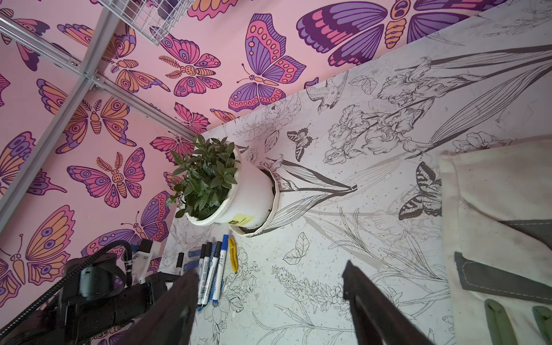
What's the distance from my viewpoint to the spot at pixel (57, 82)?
22.9 inches

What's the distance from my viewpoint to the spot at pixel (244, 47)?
18.8 inches

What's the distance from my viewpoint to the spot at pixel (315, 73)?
19.7 inches

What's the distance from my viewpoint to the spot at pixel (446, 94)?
12.5 inches

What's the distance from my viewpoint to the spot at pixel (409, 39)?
15.5 inches

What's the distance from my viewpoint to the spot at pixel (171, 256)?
25.0 inches

